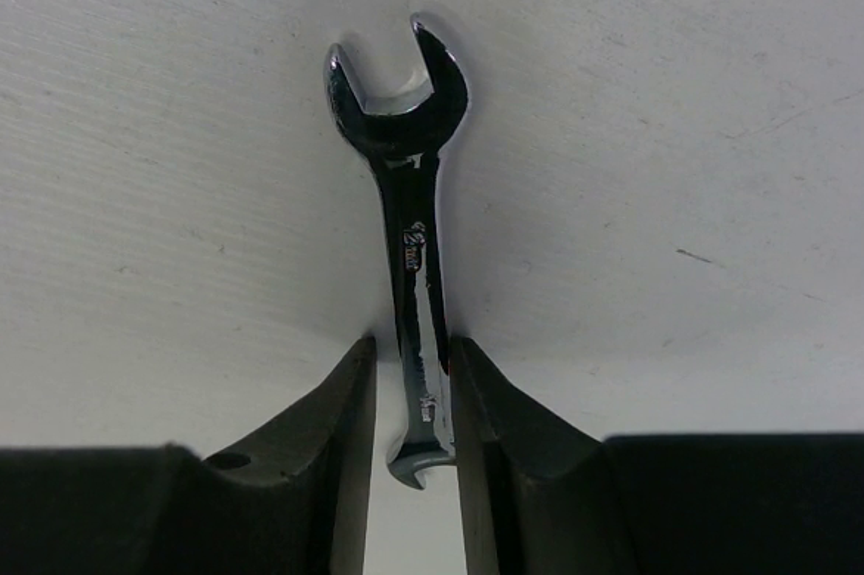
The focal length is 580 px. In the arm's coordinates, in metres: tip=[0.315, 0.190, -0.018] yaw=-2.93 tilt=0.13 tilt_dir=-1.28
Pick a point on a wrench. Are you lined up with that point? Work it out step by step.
Wrench: at (401, 131)
Going straight down, the gripper lands at: (412, 351)
Gap right in the image ≈ 0.000 m
Gap up in the image ≈ 0.065 m
Image right, in the arm's axes = (cos(yaw), sin(yaw)) = (cos(-2.93), sin(-2.93)) = (-0.978, -0.210)
Image up, in the arm's axes = (-sin(yaw), cos(yaw)) = (0.210, -0.978)
Move = gap right × image right + gap up × image up = 0.000 × (-0.978, -0.210) + 0.065 × (0.210, -0.978) = (0.014, -0.064) m
Goal = tip + move = (0.315, 0.190) + (0.014, -0.064) = (0.329, 0.126) m
Length of the move = √(0.014² + (-0.064)²) = 0.066 m
Lined up (within 0.02 m)? 0.066 ≥ 0.02, so no
